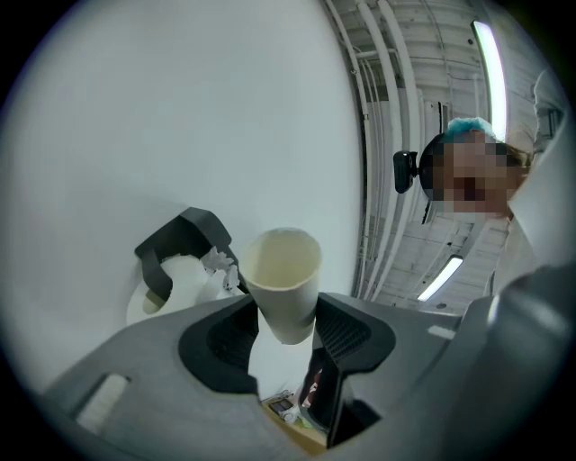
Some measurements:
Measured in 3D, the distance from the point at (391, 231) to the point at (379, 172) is 0.84 m.
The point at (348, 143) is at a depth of 0.81 m.
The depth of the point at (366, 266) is 2.25 m.
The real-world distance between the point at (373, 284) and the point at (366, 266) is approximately 0.56 m.
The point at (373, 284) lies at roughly 2.41 m from the camera.
